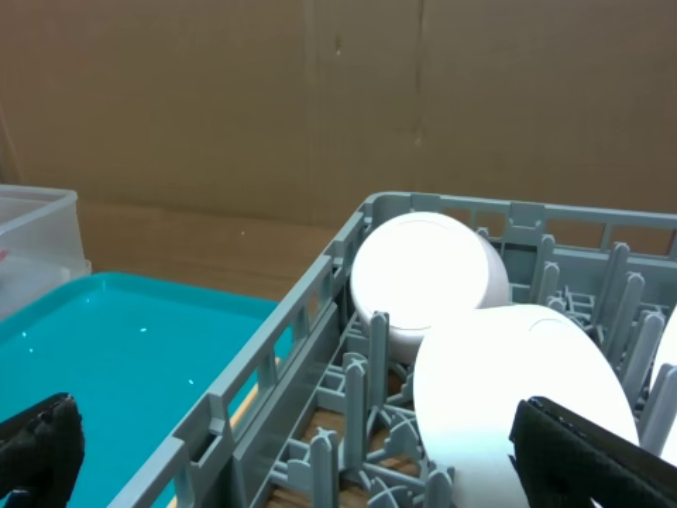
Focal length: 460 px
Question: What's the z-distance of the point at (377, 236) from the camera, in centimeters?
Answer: 34.9 cm.

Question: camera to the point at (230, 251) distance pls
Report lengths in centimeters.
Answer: 59.9 cm.

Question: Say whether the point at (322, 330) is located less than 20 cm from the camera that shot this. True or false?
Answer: False.

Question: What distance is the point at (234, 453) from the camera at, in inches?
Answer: 9.2 in.

